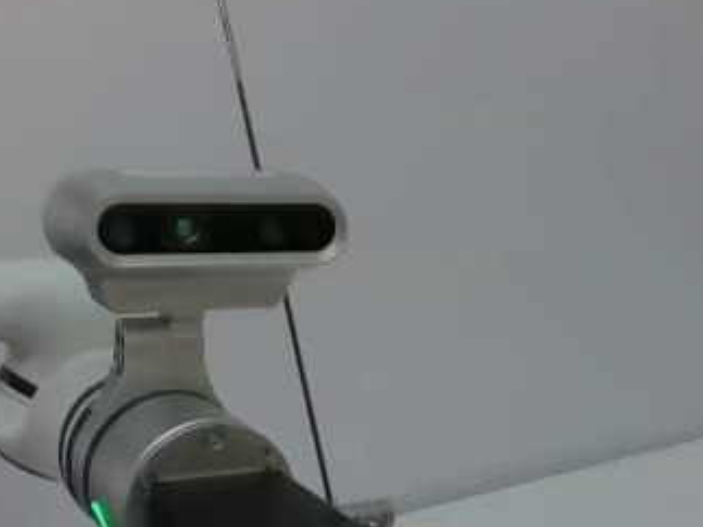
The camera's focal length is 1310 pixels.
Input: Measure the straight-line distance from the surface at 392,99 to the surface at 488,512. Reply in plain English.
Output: 0.273 m
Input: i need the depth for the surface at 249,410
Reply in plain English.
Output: Roughly 0.854 m.
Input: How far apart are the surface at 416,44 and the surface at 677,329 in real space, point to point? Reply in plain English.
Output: Just about 0.264 m.
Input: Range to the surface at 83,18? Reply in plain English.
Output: I'd estimate 0.820 m.
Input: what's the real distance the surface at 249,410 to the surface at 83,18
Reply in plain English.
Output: 0.263 m
